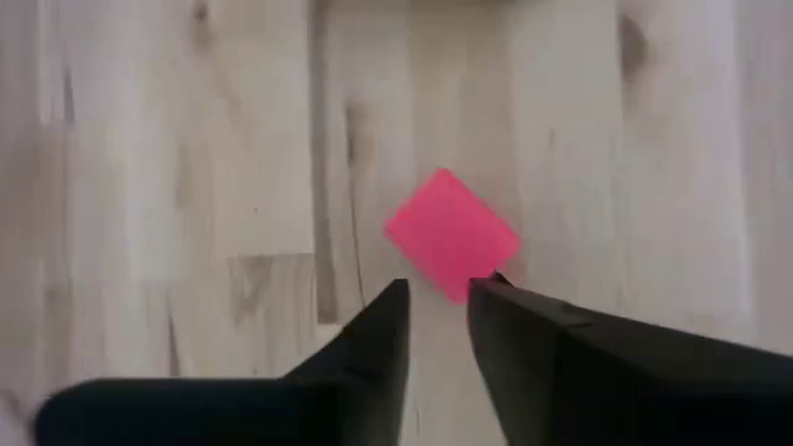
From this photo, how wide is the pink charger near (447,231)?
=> Roughly 3.7 cm.
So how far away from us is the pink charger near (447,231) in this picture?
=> Roughly 13.6 cm.
